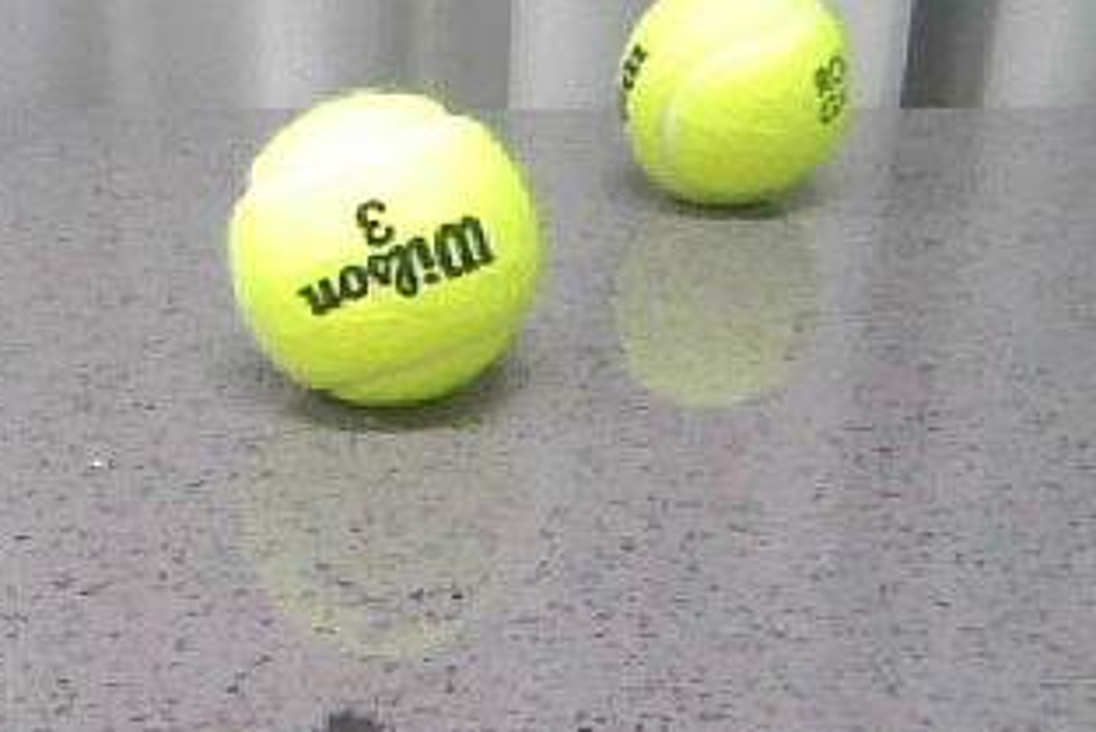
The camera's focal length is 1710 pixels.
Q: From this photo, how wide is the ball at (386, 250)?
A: 6.4 cm
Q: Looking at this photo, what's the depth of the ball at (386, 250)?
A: 34.8 cm
